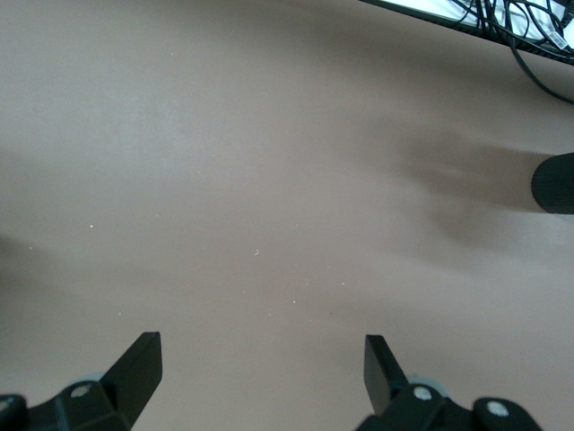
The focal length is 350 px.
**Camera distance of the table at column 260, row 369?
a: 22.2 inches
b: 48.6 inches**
a: 22.2 inches

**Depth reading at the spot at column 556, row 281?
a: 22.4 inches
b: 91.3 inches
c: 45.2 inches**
a: 22.4 inches

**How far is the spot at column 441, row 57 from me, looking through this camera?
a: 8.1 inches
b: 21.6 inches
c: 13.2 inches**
b: 21.6 inches

